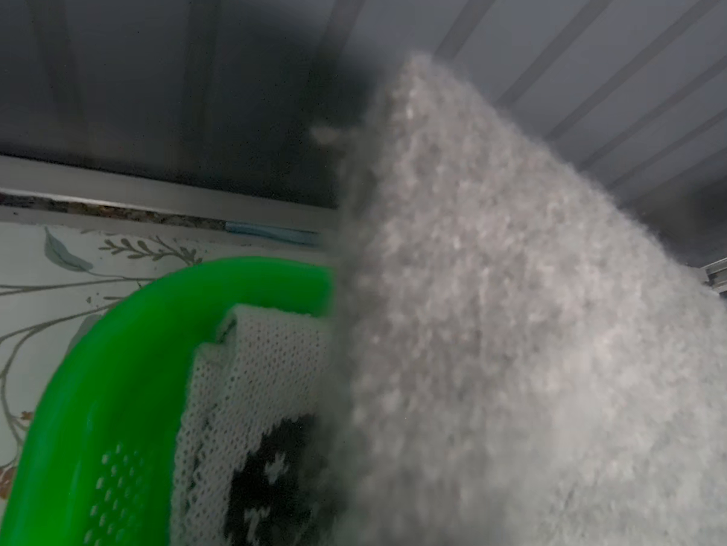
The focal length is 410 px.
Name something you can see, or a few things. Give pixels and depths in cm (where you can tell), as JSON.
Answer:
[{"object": "scarf", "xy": [577, 381]}, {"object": "basket", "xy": [62, 411], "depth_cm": 14.2}]

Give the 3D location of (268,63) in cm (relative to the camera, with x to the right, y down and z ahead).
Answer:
(-4.6, -10.0, 21.9)

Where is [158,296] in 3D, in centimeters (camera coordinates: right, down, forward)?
(-7.2, 0.8, 16.4)

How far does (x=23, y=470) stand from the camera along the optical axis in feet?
0.45

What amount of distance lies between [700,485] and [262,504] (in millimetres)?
161

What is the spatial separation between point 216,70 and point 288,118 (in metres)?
0.04

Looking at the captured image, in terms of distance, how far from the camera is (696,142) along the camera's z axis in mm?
289

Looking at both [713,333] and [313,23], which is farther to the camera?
[313,23]

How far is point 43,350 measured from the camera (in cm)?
22.8

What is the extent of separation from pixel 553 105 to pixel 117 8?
23.4cm

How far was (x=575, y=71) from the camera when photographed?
0.739ft

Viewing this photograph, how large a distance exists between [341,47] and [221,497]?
0.635 ft

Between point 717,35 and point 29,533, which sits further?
point 717,35

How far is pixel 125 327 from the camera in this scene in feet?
0.52

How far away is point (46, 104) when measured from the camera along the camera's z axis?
0.24 meters

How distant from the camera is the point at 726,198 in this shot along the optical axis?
0.38m

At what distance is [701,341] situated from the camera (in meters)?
0.13

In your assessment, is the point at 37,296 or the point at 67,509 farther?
the point at 37,296
